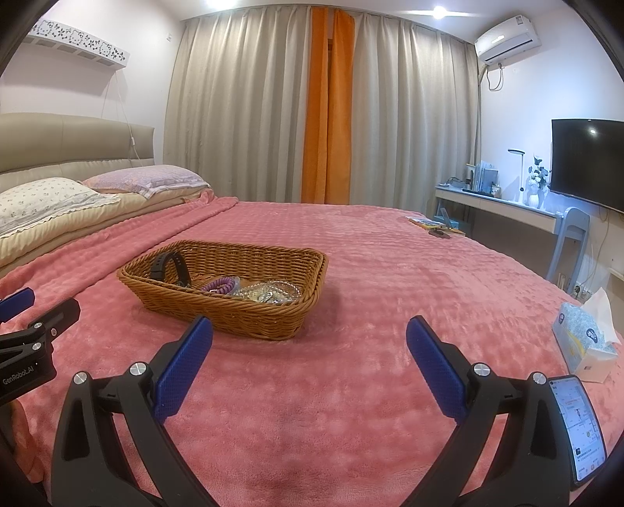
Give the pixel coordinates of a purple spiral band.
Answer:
(220, 284)

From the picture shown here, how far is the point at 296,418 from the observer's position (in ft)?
0.531

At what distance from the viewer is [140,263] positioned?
1.010 feet

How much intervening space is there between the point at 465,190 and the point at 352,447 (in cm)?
203.3

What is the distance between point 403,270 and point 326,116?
1.813 m

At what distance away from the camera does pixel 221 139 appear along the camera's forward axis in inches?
73.61

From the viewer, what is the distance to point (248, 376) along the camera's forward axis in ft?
0.665

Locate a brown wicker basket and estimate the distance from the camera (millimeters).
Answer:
(250, 318), 238 millimeters

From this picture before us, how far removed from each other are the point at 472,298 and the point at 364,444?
1.104ft

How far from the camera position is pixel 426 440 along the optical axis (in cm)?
12.9

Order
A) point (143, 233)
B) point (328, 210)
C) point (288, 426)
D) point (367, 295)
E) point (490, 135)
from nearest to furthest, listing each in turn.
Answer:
1. point (288, 426)
2. point (367, 295)
3. point (143, 233)
4. point (328, 210)
5. point (490, 135)

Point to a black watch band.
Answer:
[170,265]

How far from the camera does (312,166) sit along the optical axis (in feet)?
6.473

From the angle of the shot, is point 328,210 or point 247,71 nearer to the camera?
point 328,210

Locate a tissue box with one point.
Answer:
(585, 339)

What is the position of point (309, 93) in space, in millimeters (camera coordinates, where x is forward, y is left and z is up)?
(1768, 16, 1400)

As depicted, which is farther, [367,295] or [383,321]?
[367,295]

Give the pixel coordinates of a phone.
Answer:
(577, 425)

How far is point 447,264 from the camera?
0.524 metres

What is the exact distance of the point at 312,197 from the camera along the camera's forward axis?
2.065 meters

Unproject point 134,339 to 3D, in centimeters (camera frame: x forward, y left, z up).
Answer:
(22.1, 21.5, -10.4)

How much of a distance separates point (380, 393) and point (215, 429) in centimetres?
14.6
